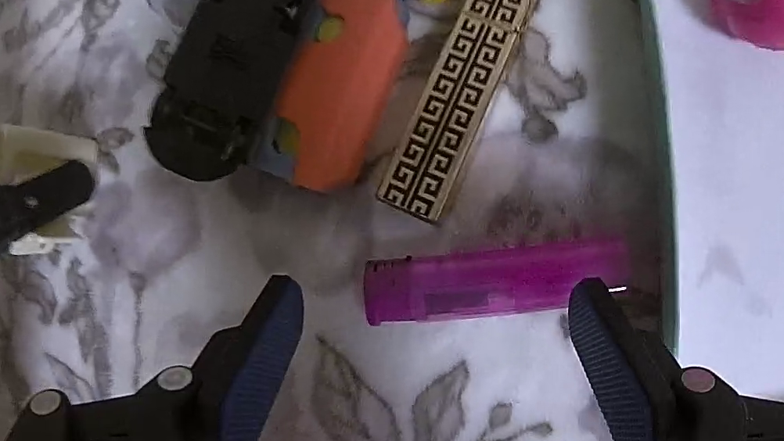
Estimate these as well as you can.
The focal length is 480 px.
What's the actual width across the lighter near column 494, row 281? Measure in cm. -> 2.0 cm
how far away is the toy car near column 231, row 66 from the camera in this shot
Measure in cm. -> 13.4 cm
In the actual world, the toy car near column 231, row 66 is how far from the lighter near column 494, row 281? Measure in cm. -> 9.9 cm
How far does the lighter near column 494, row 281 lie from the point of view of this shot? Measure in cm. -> 13.2 cm
